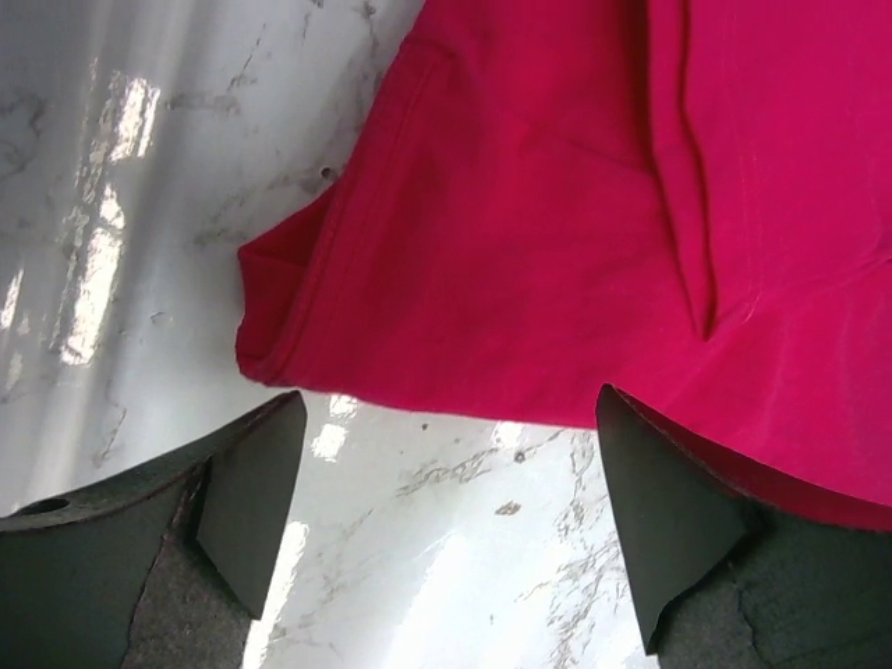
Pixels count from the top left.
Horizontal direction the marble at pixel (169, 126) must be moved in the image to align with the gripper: right.
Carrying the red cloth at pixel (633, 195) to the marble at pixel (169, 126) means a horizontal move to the left in the frame.
